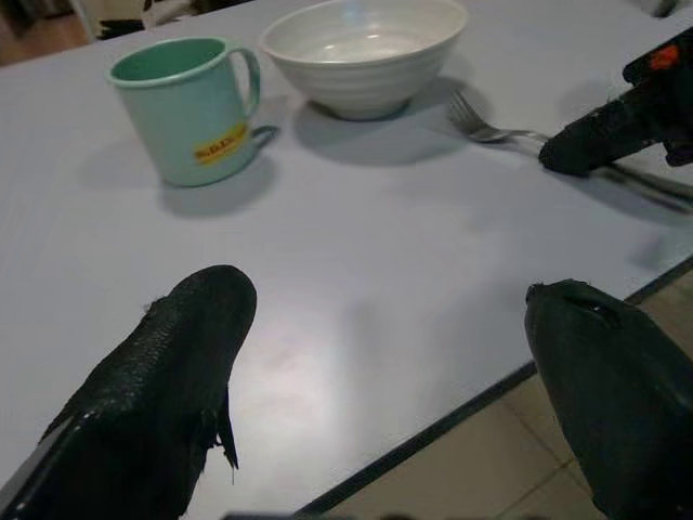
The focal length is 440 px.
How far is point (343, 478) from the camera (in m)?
0.168
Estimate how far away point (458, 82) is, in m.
0.387
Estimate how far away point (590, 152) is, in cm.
25.2
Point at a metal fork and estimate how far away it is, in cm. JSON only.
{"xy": [672, 194], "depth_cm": 25.1}
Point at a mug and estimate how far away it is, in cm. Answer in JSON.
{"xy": [177, 87], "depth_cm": 26.2}
